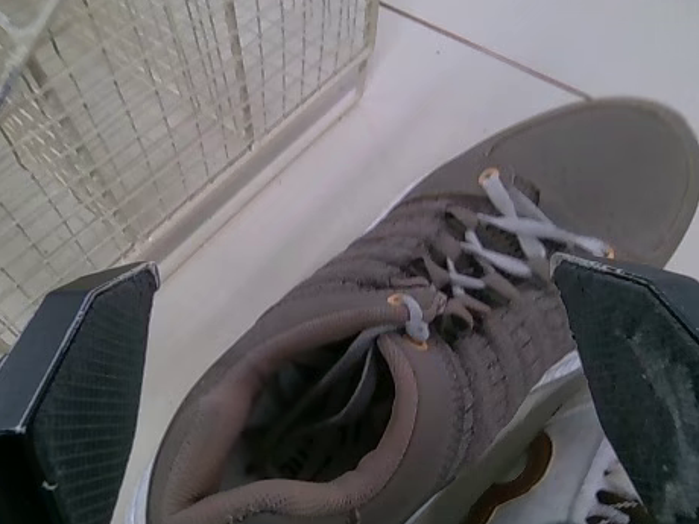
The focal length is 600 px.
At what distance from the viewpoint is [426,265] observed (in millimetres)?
160

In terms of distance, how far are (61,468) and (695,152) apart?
0.717ft

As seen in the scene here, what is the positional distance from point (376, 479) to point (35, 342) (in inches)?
3.06

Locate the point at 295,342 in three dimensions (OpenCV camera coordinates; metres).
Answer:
(-0.013, 0.019, 0.142)

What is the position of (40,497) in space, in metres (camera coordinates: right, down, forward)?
(-0.033, 0.025, 0.061)

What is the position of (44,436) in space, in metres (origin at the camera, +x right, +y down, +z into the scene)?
(-0.032, 0.018, 0.060)

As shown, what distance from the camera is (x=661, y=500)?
0.075 metres

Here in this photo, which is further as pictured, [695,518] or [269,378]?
[269,378]

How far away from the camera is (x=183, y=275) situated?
0.255 metres

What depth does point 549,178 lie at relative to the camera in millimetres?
199

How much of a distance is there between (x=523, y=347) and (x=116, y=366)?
108 millimetres

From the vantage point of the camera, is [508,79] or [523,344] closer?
[523,344]

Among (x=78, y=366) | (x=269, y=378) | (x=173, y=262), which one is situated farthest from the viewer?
(x=173, y=262)

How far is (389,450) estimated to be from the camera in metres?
0.125

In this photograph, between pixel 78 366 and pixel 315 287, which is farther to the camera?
pixel 315 287

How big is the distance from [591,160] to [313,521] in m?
0.152

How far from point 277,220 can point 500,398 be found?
0.150 m

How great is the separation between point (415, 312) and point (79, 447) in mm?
88

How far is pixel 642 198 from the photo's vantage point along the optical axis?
0.656 feet

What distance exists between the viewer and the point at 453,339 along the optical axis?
145 millimetres

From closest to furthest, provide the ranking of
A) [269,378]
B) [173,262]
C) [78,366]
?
[78,366] → [269,378] → [173,262]

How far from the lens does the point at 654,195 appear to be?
0.659ft

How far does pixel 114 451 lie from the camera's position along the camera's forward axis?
7.7 centimetres
